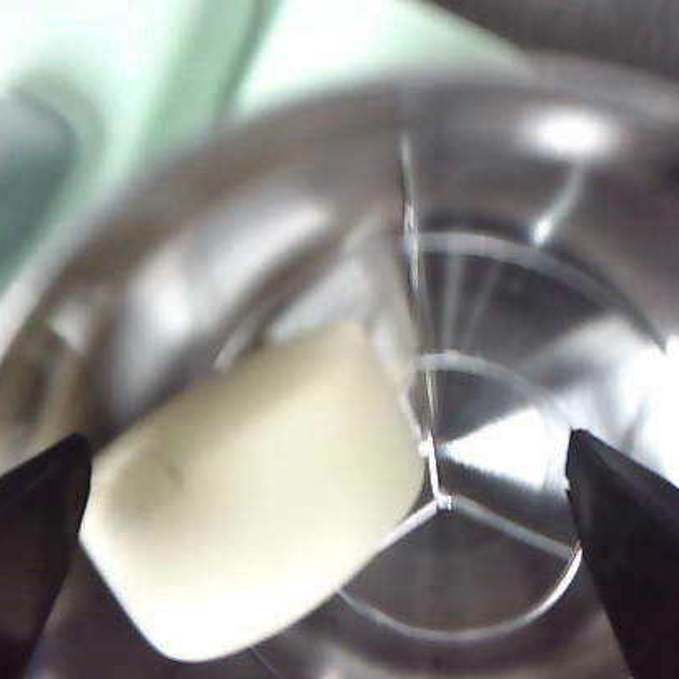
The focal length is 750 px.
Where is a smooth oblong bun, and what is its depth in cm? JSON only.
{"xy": [255, 490], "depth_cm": 11.8}
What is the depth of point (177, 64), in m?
0.16
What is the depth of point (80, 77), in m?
0.16
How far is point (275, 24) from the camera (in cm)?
18.3
